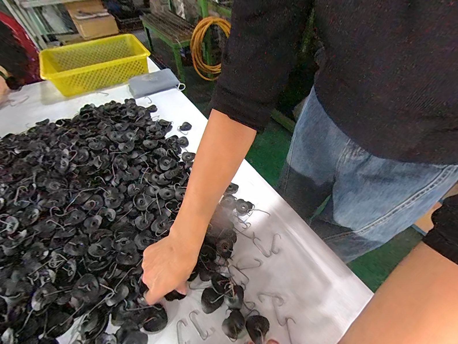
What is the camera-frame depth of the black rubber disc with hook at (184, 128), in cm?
61.4
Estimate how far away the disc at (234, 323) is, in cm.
31.7
